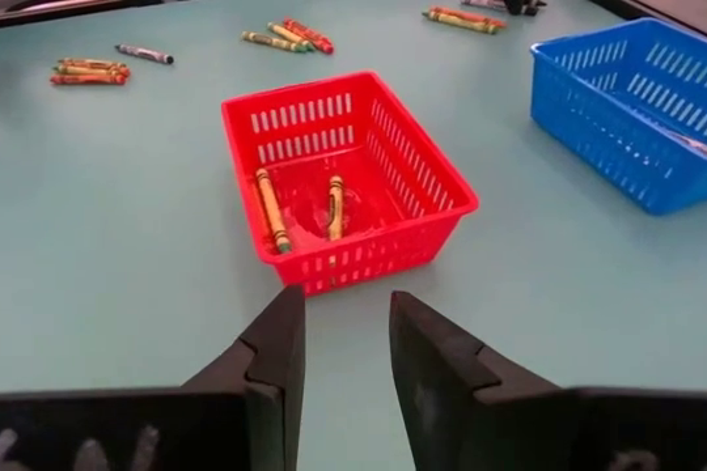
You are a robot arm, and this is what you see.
Could you tell me the width of the red basket at pixel (343, 170) in mm? No need to be exact.
114 millimeters

